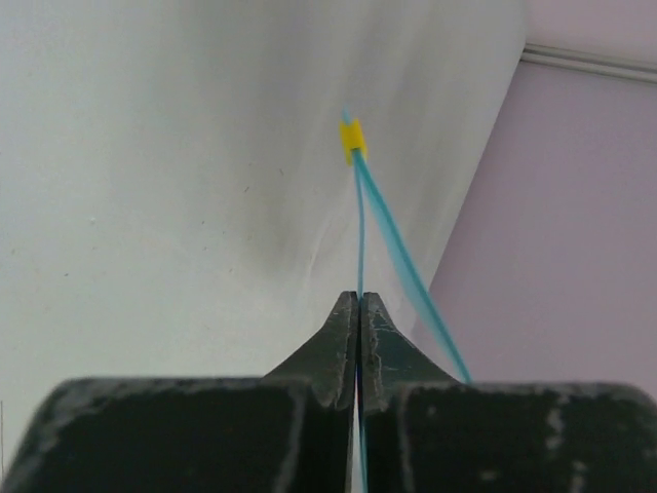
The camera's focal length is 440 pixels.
In three-dimensional space, how far apart are point (338, 348) and point (472, 108)? Roughly 67.7 cm
From this vantage point, how far off is point (338, 348)? Roughly 9.3 cm
What depth would a depth sensor at the camera report for point (225, 54)? Roughly 26.4 cm
Could you estimate how far point (298, 302) is from the camera? Roughly 44.1 cm
Looking at this photo, is point (473, 315) or point (171, 391) farther from where the picture was taken? Point (473, 315)
Estimate the distance between the camera and point (472, 108). Roughly 68.3 cm
What's the depth of point (512, 285) in this frame? Roughly 82.9 cm
